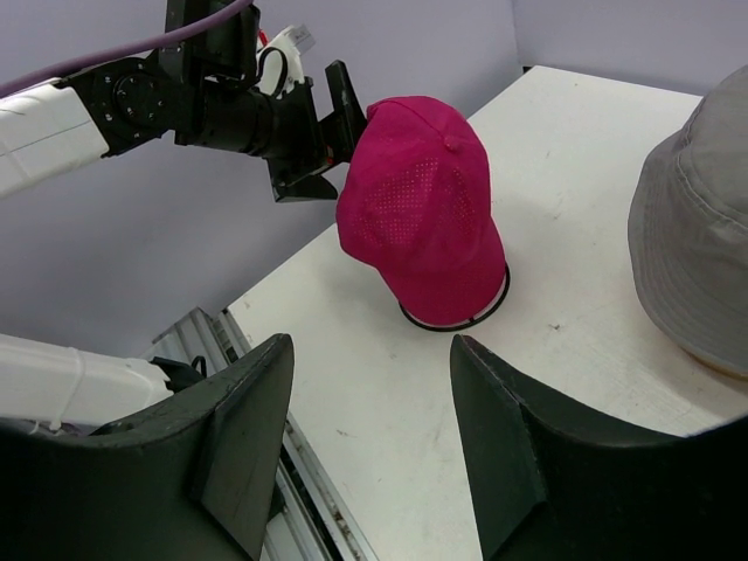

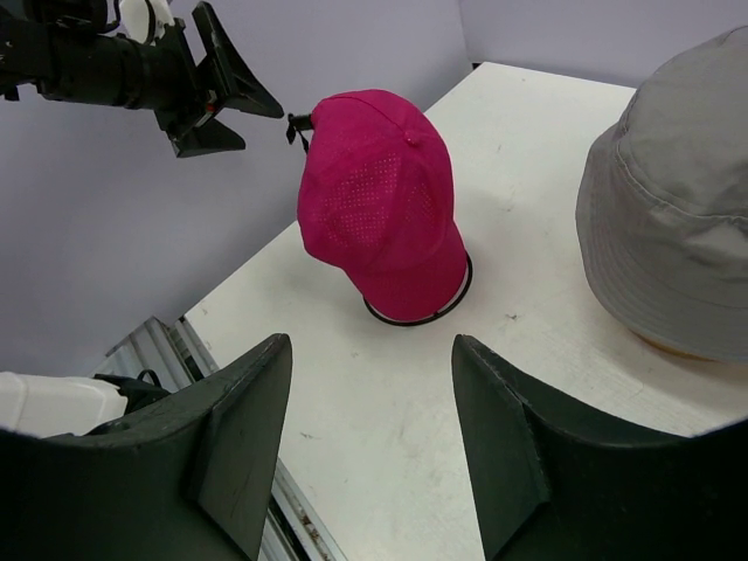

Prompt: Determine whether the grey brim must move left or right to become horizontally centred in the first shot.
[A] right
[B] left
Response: B

